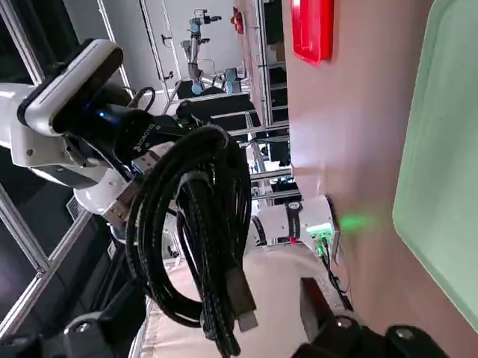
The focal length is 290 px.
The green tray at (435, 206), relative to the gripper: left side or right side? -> With the gripper as reference, the green tray at (435, 206) sits to the right.
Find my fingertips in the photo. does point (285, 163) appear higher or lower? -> In the photo, point (285, 163) appears higher than the fingertips.
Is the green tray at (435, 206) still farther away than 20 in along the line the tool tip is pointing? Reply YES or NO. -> NO
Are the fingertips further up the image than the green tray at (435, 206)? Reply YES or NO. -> NO.
